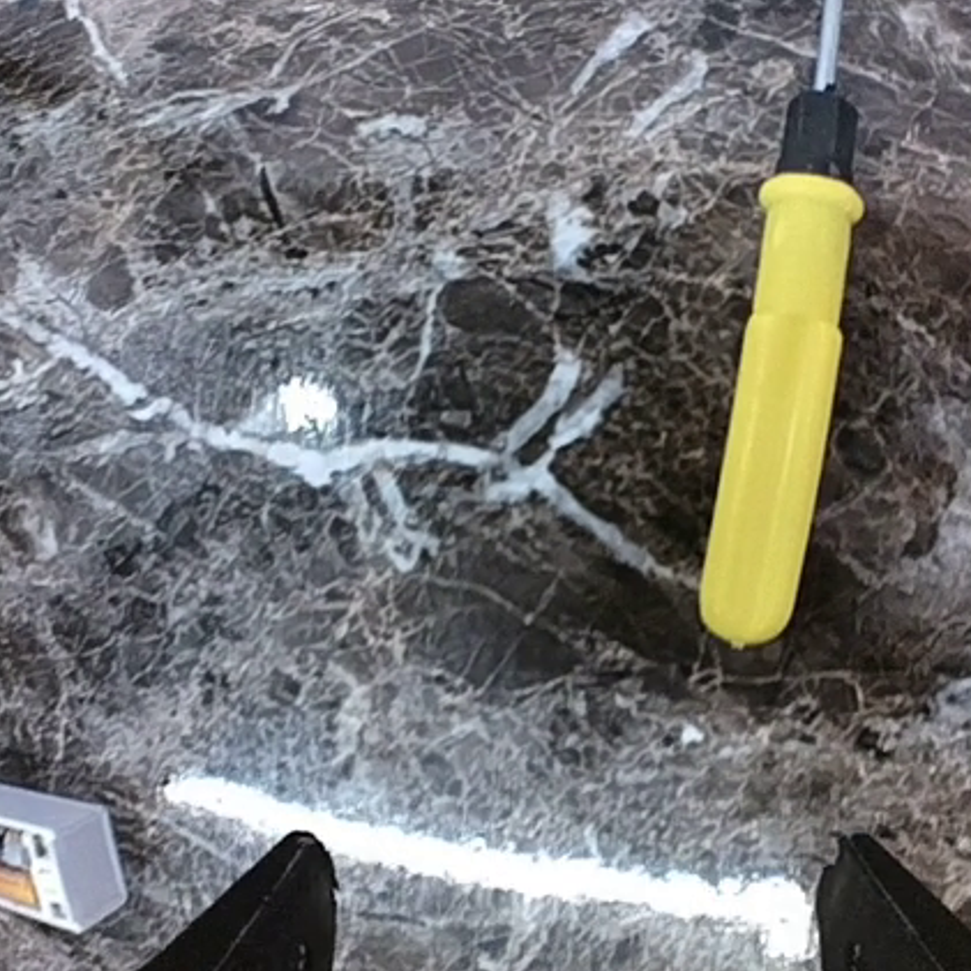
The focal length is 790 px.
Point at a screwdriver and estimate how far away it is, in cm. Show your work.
Location: (813, 206)
Edge pixels: (757, 279), (844, 293)
Span in the image = sqrt((844 - 757)^2 + (293 - 279)^2) = 88 px
Real span ≈ 1.5 cm
Depth = focal length * real span / span in the image = 790 * 1.5 / 88 = 13.5 cm
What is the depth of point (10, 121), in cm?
17.5
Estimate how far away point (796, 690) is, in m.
0.142
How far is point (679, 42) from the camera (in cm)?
14.5
